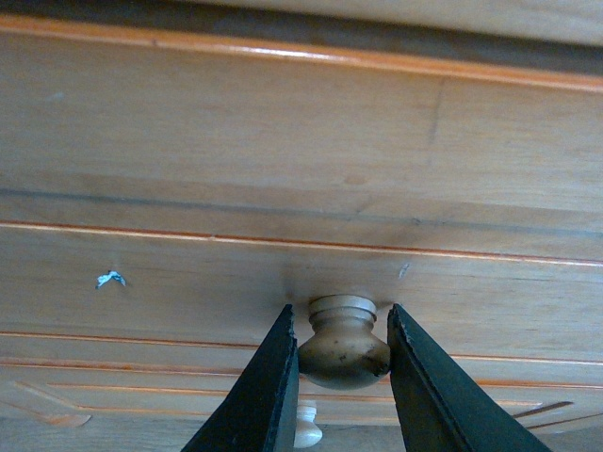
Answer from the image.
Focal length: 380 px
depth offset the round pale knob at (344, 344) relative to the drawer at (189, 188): 0.023 m
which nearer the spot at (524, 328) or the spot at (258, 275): the spot at (258, 275)
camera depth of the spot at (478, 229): 0.071 m
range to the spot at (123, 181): 0.062 m
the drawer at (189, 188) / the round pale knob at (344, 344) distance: 0.049 m
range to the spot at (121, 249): 0.077 m
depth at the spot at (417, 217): 0.068 m
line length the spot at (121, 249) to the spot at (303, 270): 0.039 m
